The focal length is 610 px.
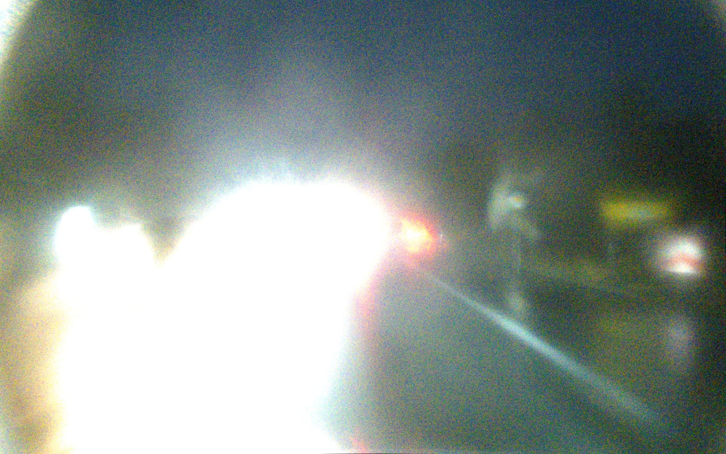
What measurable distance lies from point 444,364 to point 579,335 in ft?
42.6

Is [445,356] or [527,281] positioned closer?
[445,356]

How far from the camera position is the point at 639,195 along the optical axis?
1832cm

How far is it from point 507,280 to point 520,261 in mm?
974

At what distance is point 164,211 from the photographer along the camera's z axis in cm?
1144

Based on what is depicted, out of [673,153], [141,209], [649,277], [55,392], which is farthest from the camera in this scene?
[673,153]

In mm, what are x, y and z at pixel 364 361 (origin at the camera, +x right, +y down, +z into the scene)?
(-52, 1518, 7016)

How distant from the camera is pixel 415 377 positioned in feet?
21.2

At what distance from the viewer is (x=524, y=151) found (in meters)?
26.9

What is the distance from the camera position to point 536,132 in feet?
87.4

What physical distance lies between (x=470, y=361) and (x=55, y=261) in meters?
20.0

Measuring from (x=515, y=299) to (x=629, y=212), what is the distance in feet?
31.5

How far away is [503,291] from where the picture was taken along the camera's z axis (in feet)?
89.2

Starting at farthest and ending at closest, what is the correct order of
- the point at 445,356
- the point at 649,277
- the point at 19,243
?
the point at 19,243, the point at 649,277, the point at 445,356

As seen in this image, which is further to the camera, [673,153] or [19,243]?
[19,243]

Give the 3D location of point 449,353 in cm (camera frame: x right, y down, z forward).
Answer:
(96, 150, 734)

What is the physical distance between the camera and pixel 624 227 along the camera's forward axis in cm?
1842

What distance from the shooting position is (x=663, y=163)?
18.2 m

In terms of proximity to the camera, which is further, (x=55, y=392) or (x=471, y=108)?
(x=471, y=108)

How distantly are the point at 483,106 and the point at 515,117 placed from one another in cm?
152

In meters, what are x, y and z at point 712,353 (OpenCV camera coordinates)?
(7.30, 2.64, 12.99)

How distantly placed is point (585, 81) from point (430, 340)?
12993 millimetres

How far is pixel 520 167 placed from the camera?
2696 centimetres
